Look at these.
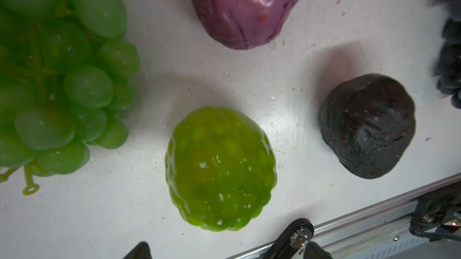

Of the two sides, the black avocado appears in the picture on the right.
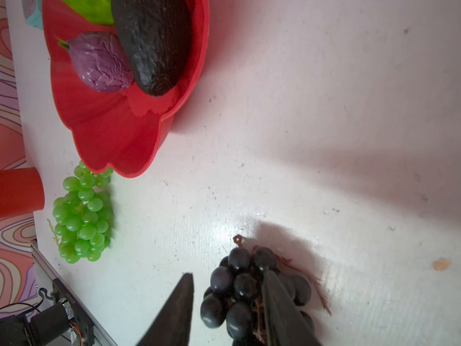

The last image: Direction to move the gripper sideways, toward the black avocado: left.
